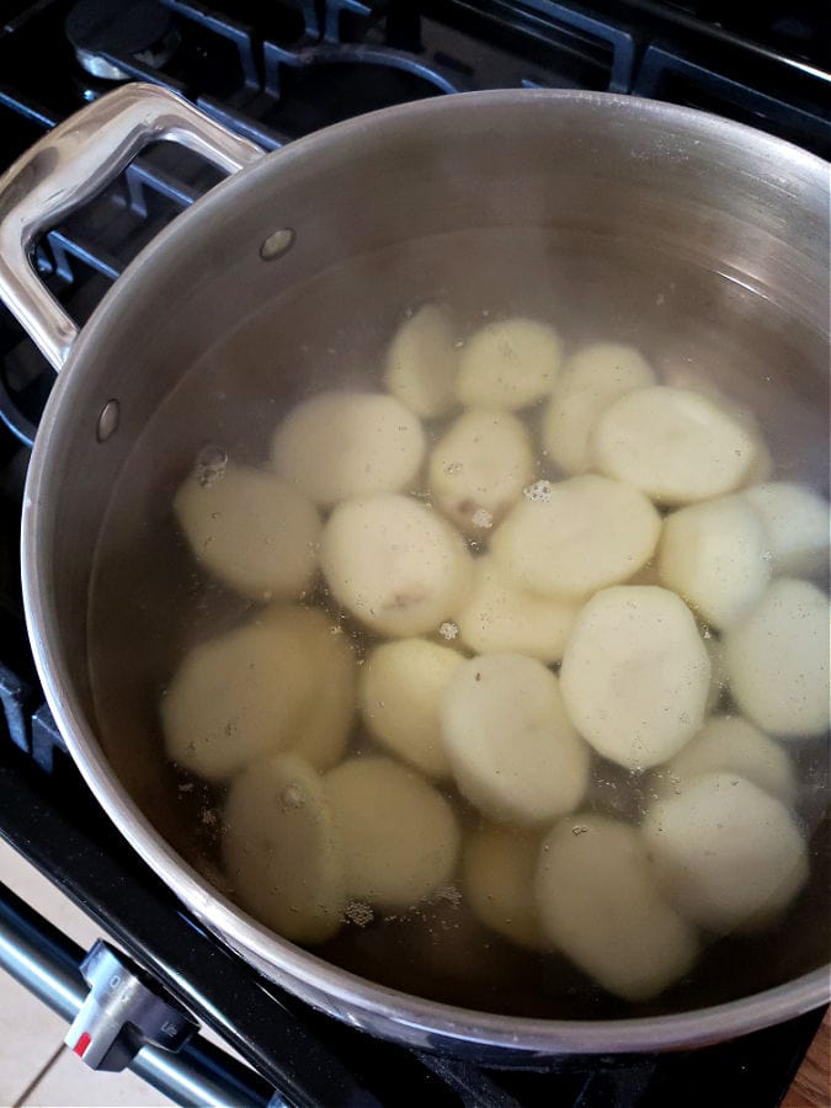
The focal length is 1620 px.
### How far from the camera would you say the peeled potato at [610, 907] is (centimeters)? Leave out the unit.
59.3

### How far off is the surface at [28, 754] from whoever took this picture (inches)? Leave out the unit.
23.7

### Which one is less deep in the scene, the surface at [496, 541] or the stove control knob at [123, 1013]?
stove control knob at [123, 1013]

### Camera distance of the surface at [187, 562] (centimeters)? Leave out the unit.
66.7

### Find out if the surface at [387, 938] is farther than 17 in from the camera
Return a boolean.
True

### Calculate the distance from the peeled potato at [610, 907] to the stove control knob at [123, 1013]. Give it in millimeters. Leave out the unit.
180

